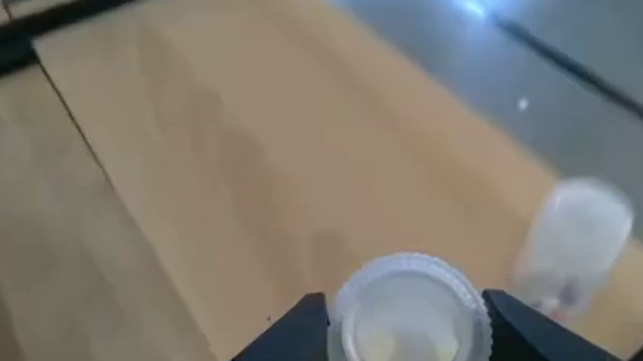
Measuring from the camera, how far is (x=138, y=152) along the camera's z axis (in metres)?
0.308

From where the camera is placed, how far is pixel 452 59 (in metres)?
1.919

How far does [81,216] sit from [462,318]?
1.461 ft

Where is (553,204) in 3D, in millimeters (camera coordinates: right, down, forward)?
(86, 9, 188)

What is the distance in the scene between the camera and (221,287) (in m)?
0.245

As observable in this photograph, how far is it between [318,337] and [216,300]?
0.546 ft

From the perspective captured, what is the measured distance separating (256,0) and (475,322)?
357 millimetres

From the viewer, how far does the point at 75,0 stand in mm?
668

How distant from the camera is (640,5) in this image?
207.4 cm

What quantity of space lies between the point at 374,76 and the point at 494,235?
0.135 meters

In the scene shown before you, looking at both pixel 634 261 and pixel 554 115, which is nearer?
pixel 634 261

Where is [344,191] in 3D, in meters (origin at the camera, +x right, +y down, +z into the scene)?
(0.012, 0.006, 0.276)

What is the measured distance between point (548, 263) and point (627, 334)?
2.52 inches

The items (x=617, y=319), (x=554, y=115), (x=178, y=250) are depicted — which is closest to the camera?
(x=617, y=319)

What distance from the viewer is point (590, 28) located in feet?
6.538

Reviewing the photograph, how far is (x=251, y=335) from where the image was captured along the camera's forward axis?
22.8 cm

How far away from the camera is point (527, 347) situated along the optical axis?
75 millimetres

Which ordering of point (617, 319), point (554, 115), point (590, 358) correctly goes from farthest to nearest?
point (554, 115)
point (617, 319)
point (590, 358)

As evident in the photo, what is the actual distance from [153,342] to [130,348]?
0.016 meters

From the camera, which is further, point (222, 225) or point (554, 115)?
point (554, 115)

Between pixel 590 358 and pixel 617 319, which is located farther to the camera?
pixel 617 319

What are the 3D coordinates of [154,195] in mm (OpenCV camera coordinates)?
(-88, 8, 286)

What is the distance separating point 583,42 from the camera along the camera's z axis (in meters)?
1.937
